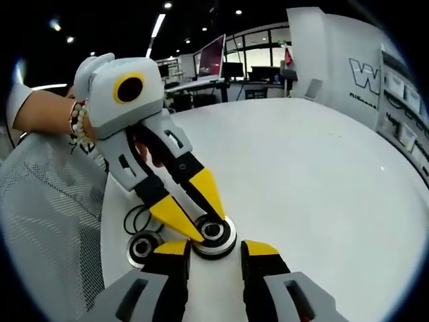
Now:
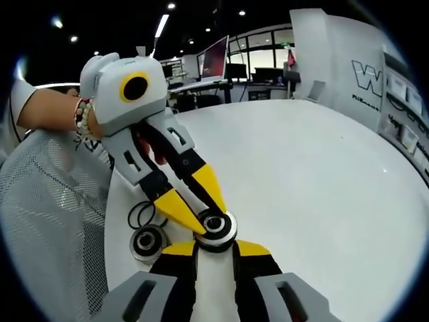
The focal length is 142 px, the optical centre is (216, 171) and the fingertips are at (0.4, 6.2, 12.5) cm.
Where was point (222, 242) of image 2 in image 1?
[221, 250]
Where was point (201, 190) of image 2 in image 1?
[199, 195]
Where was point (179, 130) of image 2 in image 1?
[177, 133]
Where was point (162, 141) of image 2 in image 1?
[159, 145]
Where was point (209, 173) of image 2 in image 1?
[207, 178]
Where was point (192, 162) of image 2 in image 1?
[190, 166]
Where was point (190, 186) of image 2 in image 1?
[187, 191]
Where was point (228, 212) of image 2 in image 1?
[227, 217]
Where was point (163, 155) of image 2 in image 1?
[159, 159]
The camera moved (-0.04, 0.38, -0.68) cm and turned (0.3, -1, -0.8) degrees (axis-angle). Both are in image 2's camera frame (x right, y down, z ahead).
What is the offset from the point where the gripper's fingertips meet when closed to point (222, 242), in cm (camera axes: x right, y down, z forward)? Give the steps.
Match in image 1: (221, 250)
Lens distortion: too large to triangulate
Estimated depth: about 11.1 cm
Right of the camera: about 0.6 cm
Down from the camera: about 6.1 cm
Offset = (right, down, depth) - fingertips = (0.6, 6.1, 11.1) - (0.4, 6.2, 12.5) = (0.2, -0.1, -1.4) cm
Between the fingers? yes
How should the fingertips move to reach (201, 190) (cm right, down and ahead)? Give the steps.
Match in image 1: (199, 195)
Lens distortion: small
Without the rotation = (199, 195) rotated by (-0.3, 1, 0.8) degrees = (201, 195)
Parallax in y = 195 - 190 = 5 px, too small to triangulate
Estimated depth: about 13.2 cm
Right of the camera = (x - centre x) * depth / focal length = (201 - 216) * 13.2 / 142 = -1.4 cm
Down from the camera = (y - centre y) * depth / focal length = (190 - 171) * 13.2 / 142 = 1.8 cm
Offset = (right, down, depth) - fingertips = (-1.4, 1.8, 13.2) - (0.4, 6.2, 12.5) = (-1.8, -4.4, 0.7) cm
Between the fingers? no
